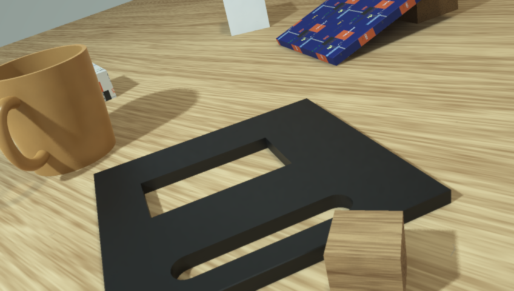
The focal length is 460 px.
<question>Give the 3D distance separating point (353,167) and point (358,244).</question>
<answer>approximately 97 mm</answer>
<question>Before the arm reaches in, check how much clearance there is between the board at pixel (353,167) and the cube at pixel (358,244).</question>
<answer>approximately 5 mm</answer>
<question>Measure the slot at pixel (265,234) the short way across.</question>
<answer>approximately 18 mm</answer>
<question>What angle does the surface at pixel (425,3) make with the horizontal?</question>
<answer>approximately 90 deg</answer>
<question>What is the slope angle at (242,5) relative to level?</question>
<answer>approximately 90 deg</answer>
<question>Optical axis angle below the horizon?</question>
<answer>approximately 27 deg</answer>
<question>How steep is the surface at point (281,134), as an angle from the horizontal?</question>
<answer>approximately 0 deg</answer>
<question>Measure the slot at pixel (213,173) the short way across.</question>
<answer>approximately 48 mm</answer>
